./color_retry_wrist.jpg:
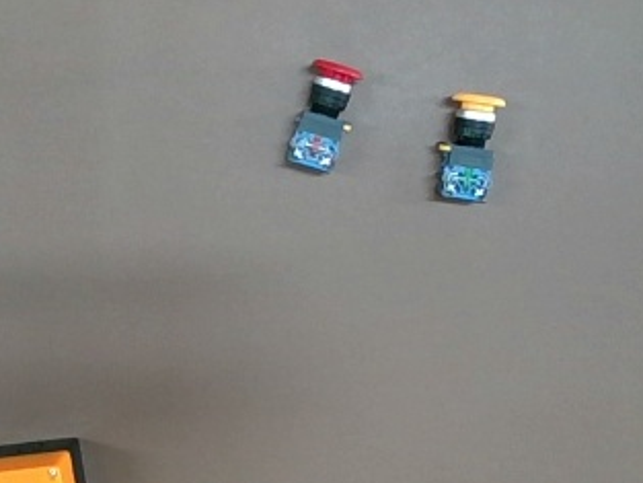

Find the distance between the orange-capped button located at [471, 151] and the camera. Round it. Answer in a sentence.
The distance from the camera to the orange-capped button located at [471, 151] is 59 centimetres.
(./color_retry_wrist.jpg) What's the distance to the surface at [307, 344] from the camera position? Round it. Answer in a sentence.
The estimated depth of the surface at [307, 344] from the camera is 62 centimetres.
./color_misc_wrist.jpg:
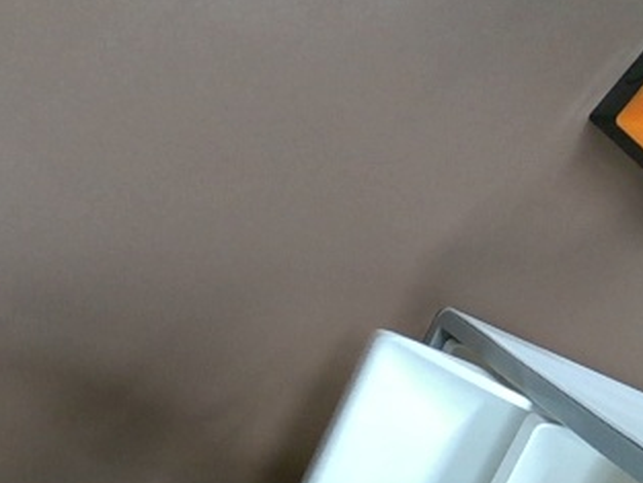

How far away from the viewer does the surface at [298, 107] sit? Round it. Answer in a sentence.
The surface at [298, 107] appears at a camera distance of 45 centimetres.
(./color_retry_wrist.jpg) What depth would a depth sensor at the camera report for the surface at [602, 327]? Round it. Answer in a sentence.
From where the picture was taken, the surface at [602, 327] is about 64 centimetres away.
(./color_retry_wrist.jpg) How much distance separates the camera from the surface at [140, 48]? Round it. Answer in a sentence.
The range from the camera to the surface at [140, 48] is 59 centimetres.
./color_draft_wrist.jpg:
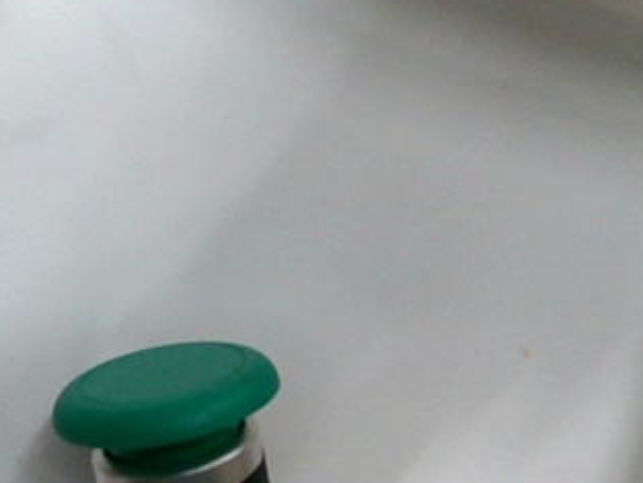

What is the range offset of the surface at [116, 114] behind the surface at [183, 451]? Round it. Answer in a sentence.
The additional distance from the camera to the surface at [116, 114], beyond the surface at [183, 451], is 3 centimetres.
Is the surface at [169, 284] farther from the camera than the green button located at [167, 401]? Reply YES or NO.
YES
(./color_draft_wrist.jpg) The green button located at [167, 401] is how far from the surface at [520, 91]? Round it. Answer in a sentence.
Taking depth into account, the surface at [520, 91] and the green button located at [167, 401] are 11 centimetres apart.
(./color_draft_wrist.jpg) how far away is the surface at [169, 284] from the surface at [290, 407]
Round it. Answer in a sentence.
From the surface at [290, 407] to the surface at [169, 284] it is 4 centimetres.
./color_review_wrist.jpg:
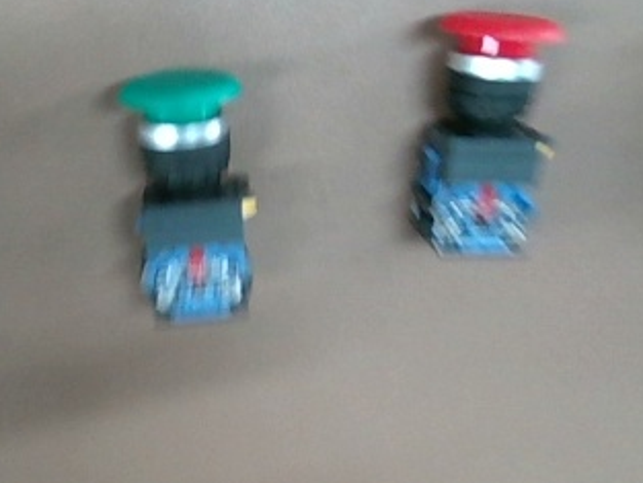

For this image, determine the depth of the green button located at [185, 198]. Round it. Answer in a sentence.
Judging by eye, the green button located at [185, 198] is 25 centimetres from the camera.
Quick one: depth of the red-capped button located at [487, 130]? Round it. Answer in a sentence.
The red-capped button located at [487, 130] lies at roughly 27 centimetres from the camera.
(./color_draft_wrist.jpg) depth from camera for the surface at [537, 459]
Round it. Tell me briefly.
The depth of the surface at [537, 459] is 19 centimetres.
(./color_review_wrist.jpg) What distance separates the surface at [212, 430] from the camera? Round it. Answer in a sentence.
The surface at [212, 430] appears at a camera distance of 30 centimetres.
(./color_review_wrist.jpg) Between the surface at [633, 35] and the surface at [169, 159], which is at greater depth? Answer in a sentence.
Of the pair the surface at [633, 35] and the surface at [169, 159], the one farther out is the surface at [633, 35].
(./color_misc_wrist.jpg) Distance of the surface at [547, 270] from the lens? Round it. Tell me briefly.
The depth at the surface at [547, 270] is 49 centimetres.
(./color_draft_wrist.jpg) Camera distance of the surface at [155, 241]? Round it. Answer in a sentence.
The range from the camera to the surface at [155, 241] is 16 centimetres.
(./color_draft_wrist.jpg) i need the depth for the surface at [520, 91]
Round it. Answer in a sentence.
The surface at [520, 91] has a depth from the camera of 18 centimetres.
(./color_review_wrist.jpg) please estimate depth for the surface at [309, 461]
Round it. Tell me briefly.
The surface at [309, 461] sits 32 centimetres from the camera.
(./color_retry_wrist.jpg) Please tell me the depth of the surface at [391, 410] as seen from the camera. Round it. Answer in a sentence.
The z-distance from the camera to the surface at [391, 410] is 63 centimetres.
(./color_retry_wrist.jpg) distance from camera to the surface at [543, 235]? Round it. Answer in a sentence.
In camera coordinates, the surface at [543, 235] has a depth of 63 centimetres.
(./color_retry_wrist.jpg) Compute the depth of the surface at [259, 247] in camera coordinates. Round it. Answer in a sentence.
From the lens, the surface at [259, 247] is about 61 centimetres away.
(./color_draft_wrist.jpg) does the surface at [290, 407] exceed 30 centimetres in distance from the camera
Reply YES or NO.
NO
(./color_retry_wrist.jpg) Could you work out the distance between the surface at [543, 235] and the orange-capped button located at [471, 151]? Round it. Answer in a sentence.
Measured point to point, the surface at [543, 235] and the orange-capped button located at [471, 151] are 9 centimetres apart.
